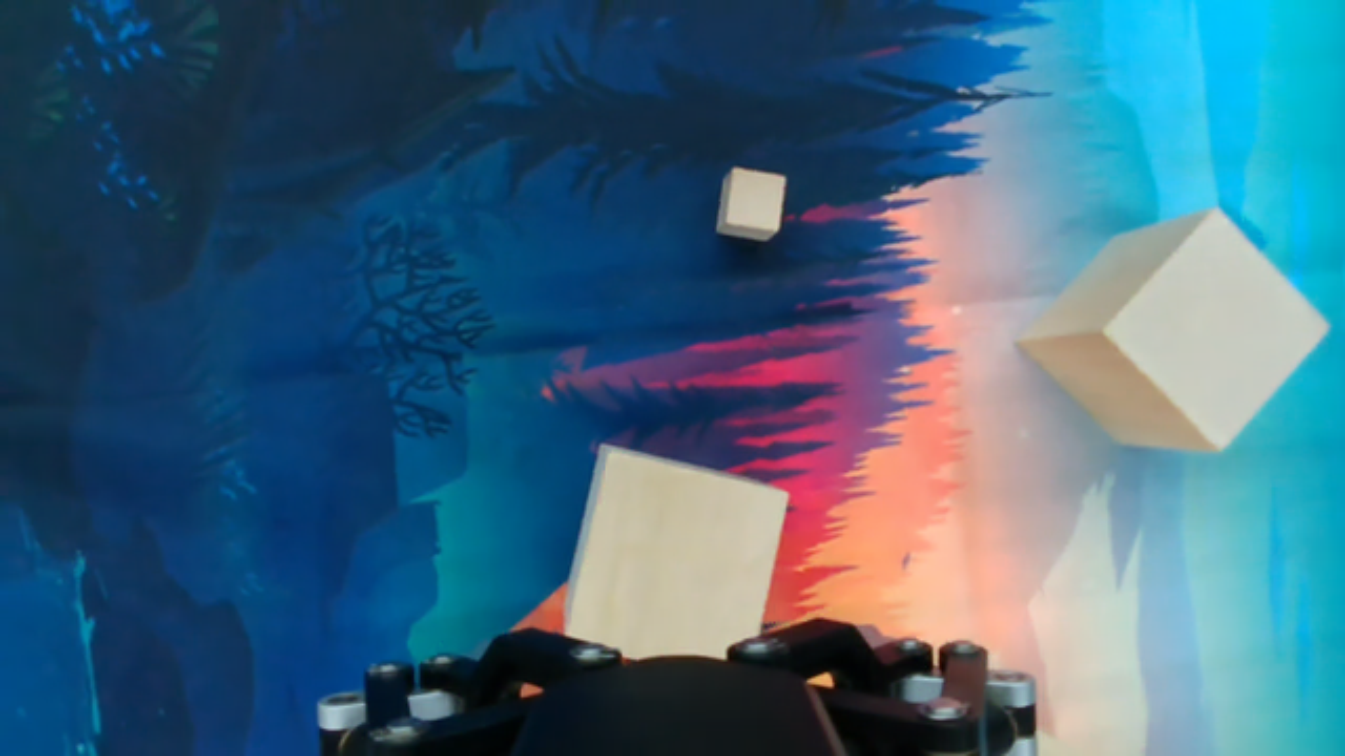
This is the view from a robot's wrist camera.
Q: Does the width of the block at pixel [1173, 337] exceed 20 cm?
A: no
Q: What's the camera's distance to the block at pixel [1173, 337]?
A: About 31.3 cm from the camera.
